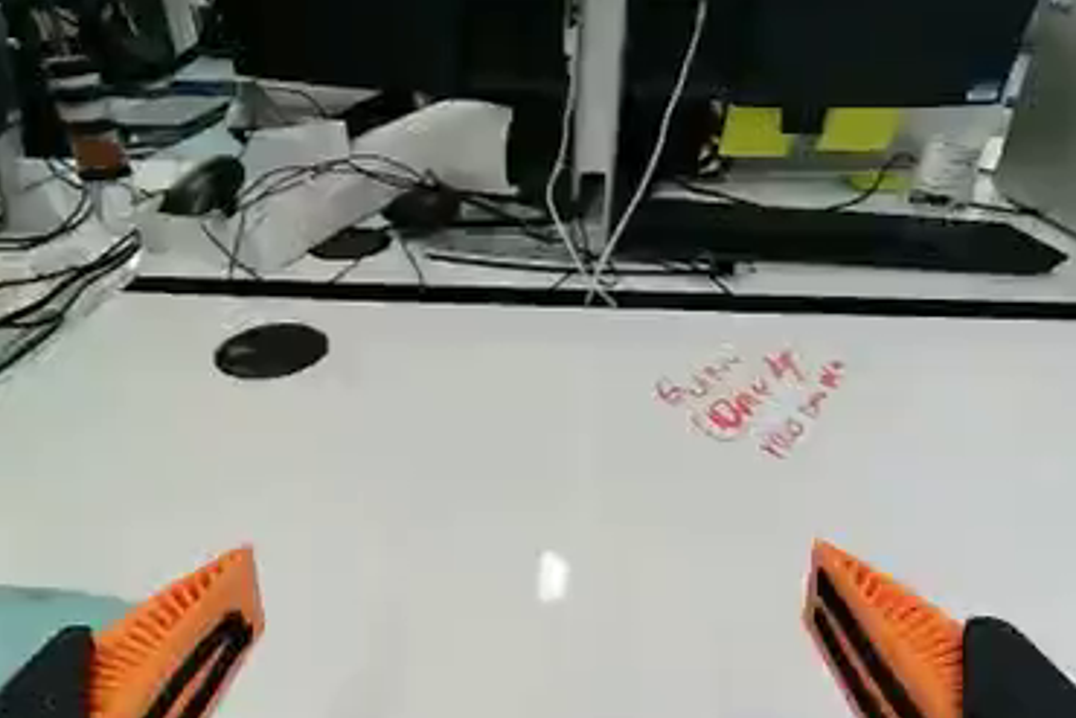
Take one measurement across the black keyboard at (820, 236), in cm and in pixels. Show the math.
Real size ~ 41.5 cm
Edge pixels: (630, 227), (1054, 248)
Size in pixels = sqrt((1054 - 630)**2 + (248 - 227)**2) = 425 px
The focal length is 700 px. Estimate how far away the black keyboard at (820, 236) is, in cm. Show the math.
Depth = focal length * real size / size in pixels = 700 * 41.5 / 425 = 68.4 cm
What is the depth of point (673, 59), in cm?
66.3
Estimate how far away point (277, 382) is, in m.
0.521
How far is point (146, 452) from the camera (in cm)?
44.8
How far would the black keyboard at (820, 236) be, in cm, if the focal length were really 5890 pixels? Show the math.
Depth = focal length * real size / size in pixels = 5890 * 41.5 / 425 = 575.1 cm
